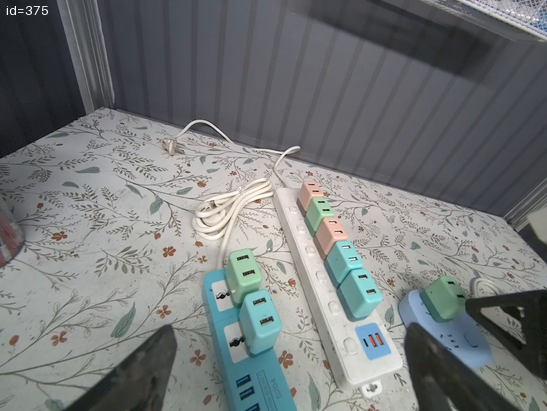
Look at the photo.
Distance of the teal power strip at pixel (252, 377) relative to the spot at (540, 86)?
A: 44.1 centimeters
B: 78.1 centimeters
B
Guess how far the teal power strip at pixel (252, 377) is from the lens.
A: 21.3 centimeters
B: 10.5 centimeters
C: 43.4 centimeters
A
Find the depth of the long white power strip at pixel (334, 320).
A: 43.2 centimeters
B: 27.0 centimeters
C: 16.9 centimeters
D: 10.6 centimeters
B
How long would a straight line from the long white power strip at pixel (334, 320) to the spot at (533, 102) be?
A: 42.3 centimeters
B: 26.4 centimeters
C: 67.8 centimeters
C
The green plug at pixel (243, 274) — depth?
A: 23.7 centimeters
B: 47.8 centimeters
A
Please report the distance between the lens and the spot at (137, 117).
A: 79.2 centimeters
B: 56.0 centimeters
B
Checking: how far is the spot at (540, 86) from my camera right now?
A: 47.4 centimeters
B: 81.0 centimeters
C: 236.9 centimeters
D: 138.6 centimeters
A
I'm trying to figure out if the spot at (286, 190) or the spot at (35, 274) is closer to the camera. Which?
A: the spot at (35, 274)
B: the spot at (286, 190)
A
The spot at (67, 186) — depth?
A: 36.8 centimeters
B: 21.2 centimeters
A
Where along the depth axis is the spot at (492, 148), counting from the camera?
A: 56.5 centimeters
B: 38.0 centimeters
A
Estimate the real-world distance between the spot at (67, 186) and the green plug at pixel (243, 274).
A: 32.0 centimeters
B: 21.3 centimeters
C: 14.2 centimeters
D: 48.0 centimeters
A
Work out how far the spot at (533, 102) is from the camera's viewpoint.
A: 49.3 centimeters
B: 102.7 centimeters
A
